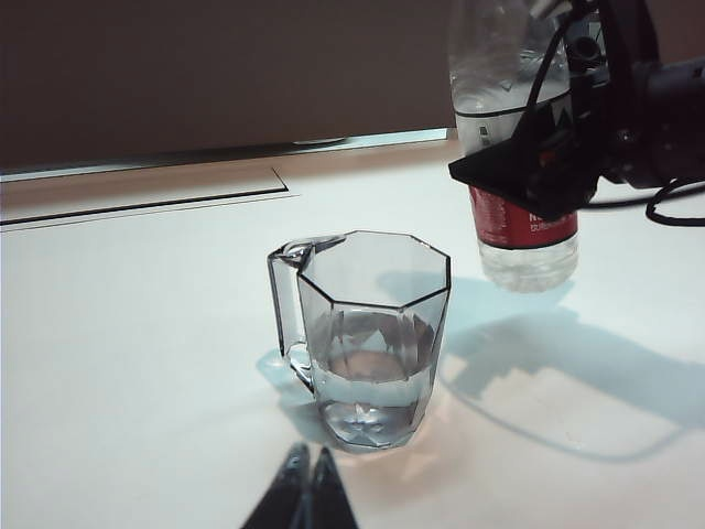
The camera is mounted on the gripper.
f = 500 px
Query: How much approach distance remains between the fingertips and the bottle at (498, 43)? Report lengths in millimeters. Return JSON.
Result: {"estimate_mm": 238}
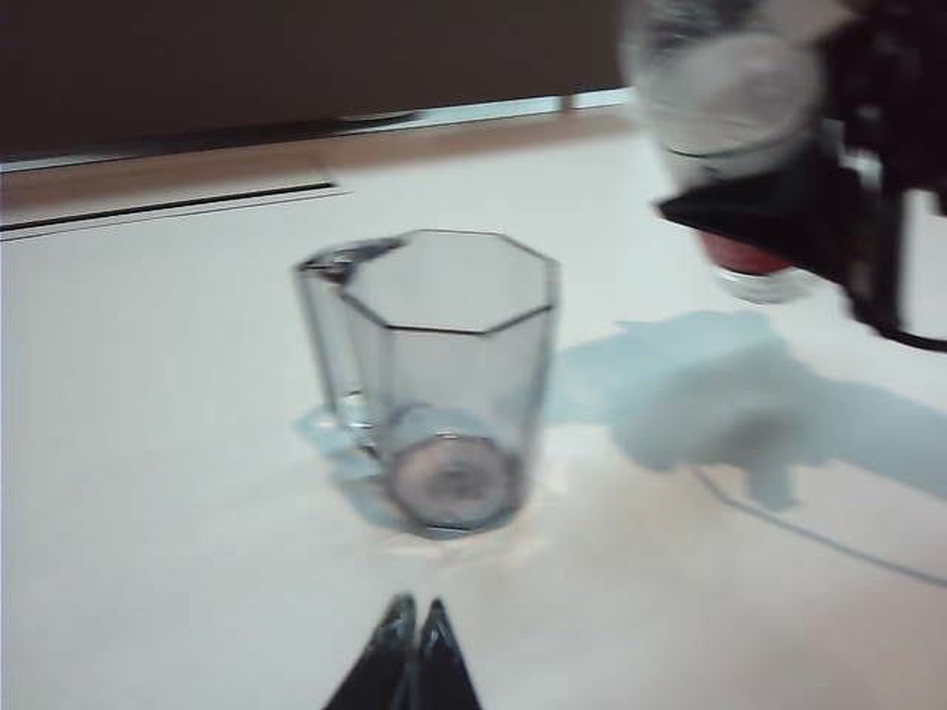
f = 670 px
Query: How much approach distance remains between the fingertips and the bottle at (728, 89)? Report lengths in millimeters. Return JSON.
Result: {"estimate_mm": 184}
